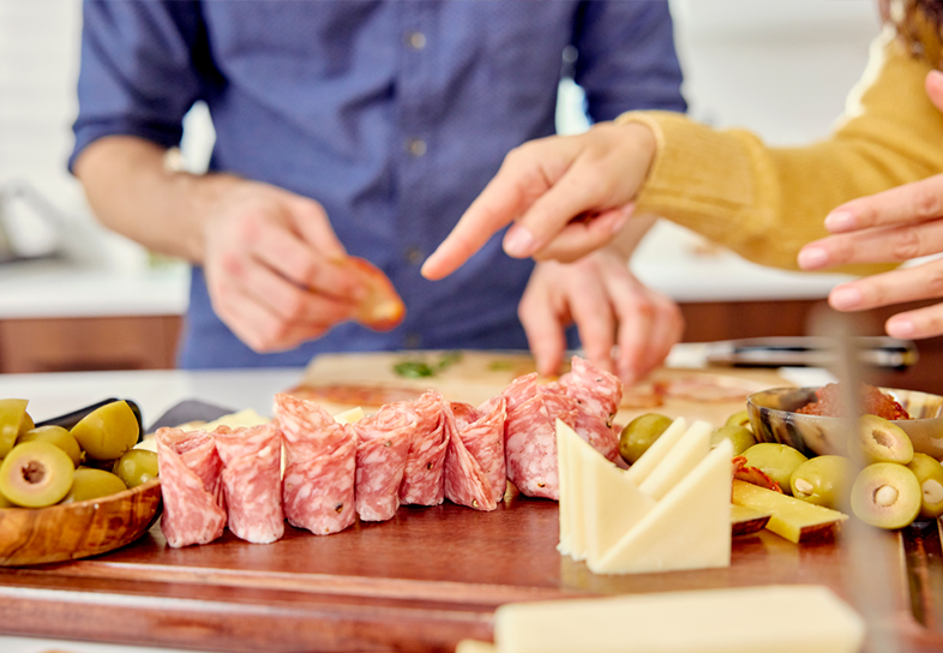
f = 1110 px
From where the picture was taken, the green olive @ (x=107, y=431) is about 406 mm away.
The camera is separated from the rolled salami slice @ (x=316, y=467) by 397 mm.
Pixel (x=245, y=456) sits 391 mm from the camera.
